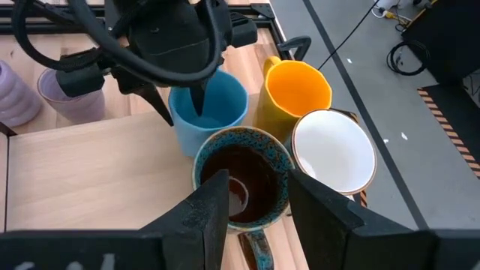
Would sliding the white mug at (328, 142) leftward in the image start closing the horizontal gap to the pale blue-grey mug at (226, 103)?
yes
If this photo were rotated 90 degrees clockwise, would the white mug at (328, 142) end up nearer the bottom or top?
bottom
